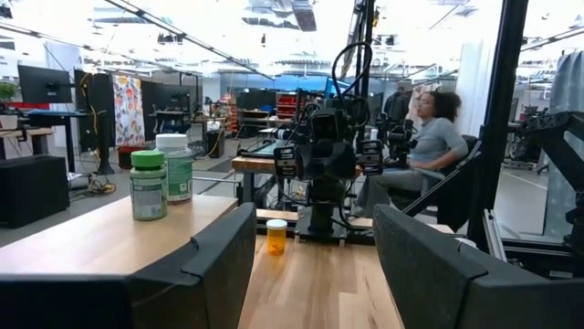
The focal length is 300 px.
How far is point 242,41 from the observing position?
5210 mm

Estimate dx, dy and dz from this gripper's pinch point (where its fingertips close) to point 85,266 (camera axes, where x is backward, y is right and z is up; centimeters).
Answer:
(-20.0, -23.1, -8.6)

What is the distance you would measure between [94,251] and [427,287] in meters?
0.383

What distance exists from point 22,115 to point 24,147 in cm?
34.9

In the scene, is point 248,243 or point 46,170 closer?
point 248,243

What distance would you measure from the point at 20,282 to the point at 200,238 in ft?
0.135

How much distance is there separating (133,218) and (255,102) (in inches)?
194.53

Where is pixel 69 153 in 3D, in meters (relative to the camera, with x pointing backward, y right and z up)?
(-3.605, -2.762, 0.159)

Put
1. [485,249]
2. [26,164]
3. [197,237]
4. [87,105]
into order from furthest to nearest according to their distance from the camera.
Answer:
[87,105], [26,164], [485,249], [197,237]

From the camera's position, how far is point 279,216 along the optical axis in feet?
2.816

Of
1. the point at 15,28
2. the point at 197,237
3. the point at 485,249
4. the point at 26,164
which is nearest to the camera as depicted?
the point at 197,237

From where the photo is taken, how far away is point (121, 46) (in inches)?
204.52

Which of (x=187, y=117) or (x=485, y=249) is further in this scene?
(x=187, y=117)

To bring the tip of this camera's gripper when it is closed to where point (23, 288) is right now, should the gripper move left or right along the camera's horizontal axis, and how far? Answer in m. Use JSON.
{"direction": "left", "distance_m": 0.041}

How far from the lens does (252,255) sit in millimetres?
96

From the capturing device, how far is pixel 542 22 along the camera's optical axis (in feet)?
13.577

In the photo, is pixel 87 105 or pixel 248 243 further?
pixel 87 105

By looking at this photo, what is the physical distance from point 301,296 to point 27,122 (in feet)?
13.368

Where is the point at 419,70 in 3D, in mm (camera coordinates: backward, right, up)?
(-4974, 2121, 1624)

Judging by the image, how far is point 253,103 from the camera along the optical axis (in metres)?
5.213

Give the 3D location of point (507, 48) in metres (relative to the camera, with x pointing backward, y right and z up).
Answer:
(-0.593, 0.434, 0.239)

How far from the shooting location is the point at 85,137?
3845 millimetres

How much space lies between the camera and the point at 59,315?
3.5 centimetres

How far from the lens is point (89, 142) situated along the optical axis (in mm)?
3876

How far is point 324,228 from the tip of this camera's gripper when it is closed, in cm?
65.2

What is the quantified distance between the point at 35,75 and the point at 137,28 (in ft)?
7.533

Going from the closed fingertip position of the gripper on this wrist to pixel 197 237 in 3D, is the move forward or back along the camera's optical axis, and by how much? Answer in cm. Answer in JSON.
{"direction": "back", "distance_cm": 3.4}
